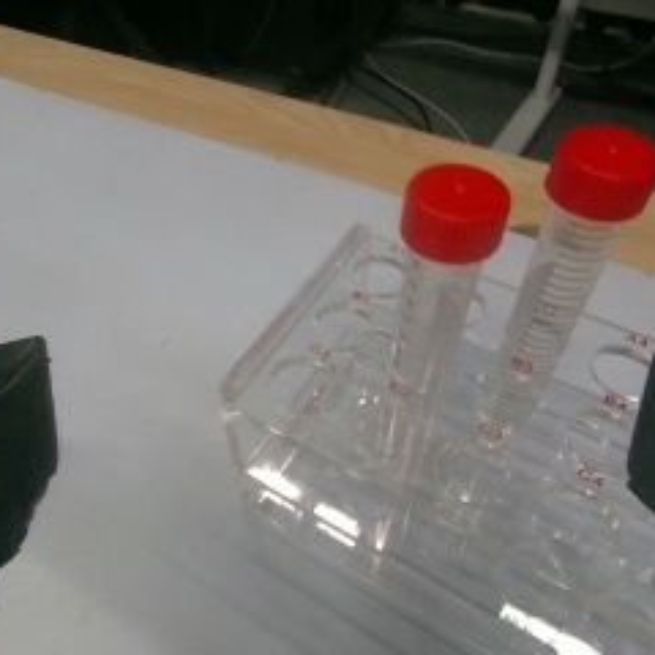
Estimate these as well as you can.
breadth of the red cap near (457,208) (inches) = 0.8
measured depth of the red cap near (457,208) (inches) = 4.5
